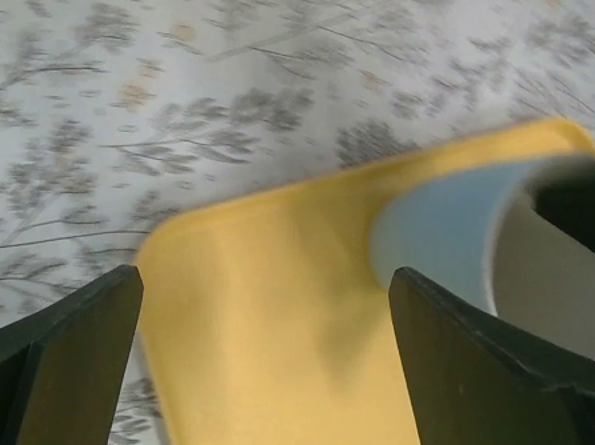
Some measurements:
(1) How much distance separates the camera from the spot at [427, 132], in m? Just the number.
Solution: 0.305
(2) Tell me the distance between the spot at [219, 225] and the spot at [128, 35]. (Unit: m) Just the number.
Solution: 0.101
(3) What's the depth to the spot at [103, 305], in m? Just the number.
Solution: 0.115
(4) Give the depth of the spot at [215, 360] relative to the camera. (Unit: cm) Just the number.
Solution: 23.9
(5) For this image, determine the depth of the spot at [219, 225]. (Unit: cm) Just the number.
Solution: 24.6
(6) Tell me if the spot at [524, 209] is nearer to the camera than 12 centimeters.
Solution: No.
